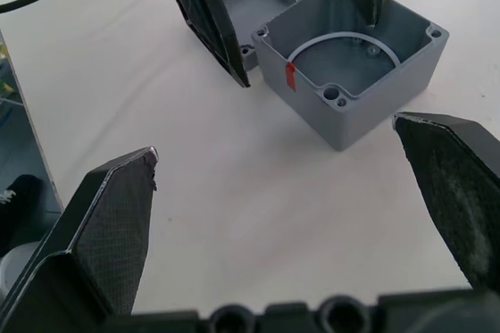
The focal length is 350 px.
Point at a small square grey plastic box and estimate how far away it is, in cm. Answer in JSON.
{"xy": [340, 64], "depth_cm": 21.8}
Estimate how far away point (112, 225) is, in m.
0.073
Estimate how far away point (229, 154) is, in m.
0.204
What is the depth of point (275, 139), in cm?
20.5
